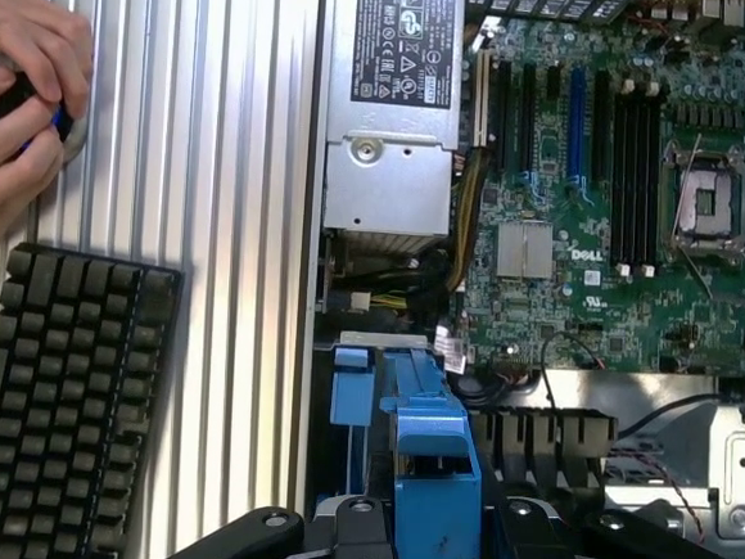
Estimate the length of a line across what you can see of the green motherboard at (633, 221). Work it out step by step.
Physical span ~ 28.3 cm
Endpoints: (628, 370), (640, 24)
Span in the image = sqrt((640 - 628)**2 + (370 - 24)**2) = 346 px
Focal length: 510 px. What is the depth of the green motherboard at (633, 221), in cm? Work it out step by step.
Distance from the camera = focal length * physical span / span in the image = 510 * 28.3 / 346 = 41.7 cm
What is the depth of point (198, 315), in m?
0.404
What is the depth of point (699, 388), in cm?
42.3
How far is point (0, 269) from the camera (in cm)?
38.7
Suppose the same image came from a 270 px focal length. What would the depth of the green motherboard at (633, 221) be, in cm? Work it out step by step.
Distance from the camera = focal length * physical span / span in the image = 270 * 28.3 / 346 = 22.1 cm
